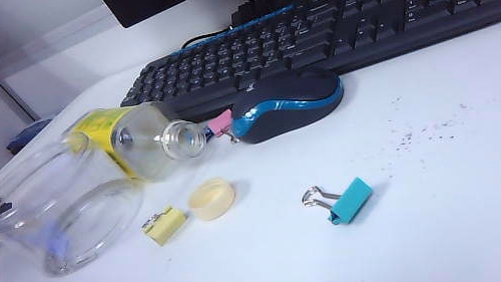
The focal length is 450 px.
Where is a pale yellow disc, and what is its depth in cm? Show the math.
Position in the image: (212, 198)
Edges: (195, 216), (229, 181)
Size in the image = √((229 − 195)² + (216 − 181)²) = 49 px
True size ≈ 3.4 cm
Distance from the camera = focal length × true size / size in the image = 450 × 3.4 / 49 = 31.2 cm
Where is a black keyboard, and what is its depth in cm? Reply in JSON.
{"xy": [339, 16], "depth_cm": 42.7}
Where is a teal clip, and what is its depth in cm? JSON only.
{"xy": [347, 202], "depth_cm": 24.7}
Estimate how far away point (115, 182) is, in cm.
37.5
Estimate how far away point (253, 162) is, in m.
0.35
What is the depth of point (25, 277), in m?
0.38
